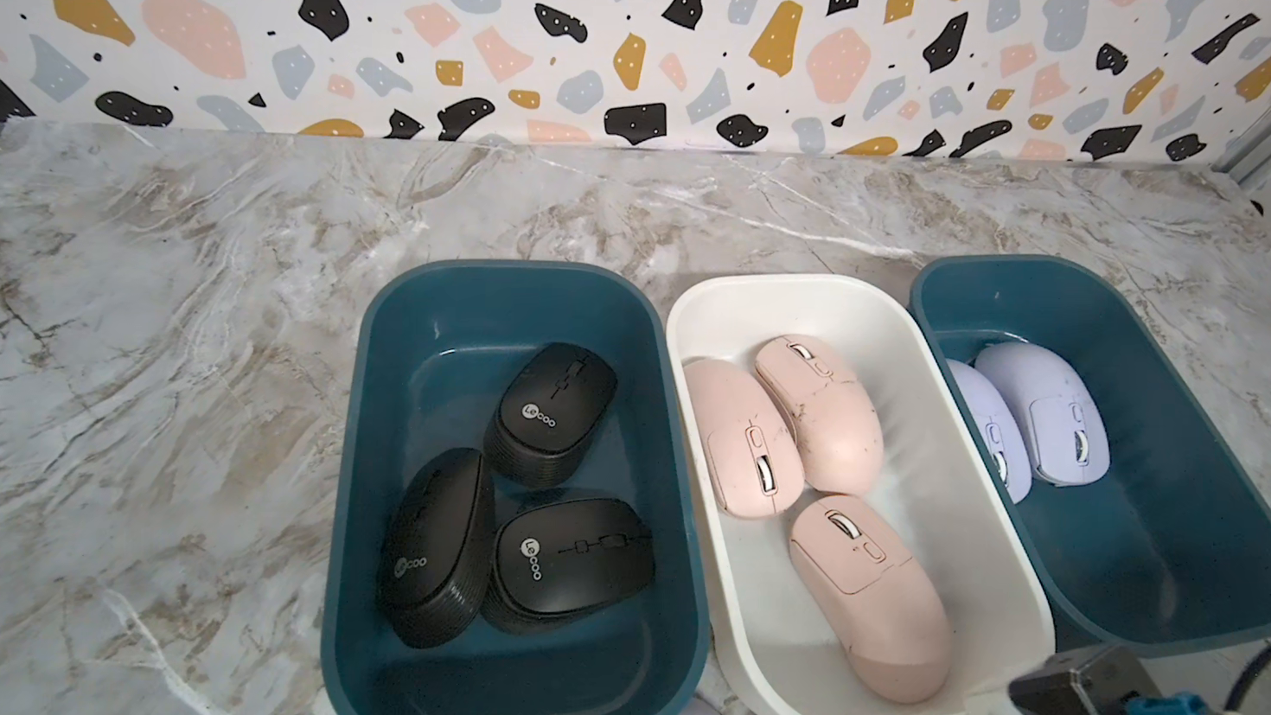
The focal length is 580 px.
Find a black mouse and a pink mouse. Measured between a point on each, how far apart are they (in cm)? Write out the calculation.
Black mouse: pixel (544, 426), depth ≈ 32.8 cm
Pink mouse: pixel (855, 564), depth ≈ 31.2 cm
Difference in the image plane ≈ 18.2 cm
Depth difference = 32.8 - 31.2 = 1.6 cm
Straight-line distance = √(difference in the image plane² + depth difference²) = √(18.2² + 1.6²) = 18.3 cm
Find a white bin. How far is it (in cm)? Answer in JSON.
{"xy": [780, 654], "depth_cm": 31.8}
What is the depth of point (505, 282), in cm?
34.6
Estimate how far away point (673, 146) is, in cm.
54.4
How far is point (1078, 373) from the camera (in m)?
0.42
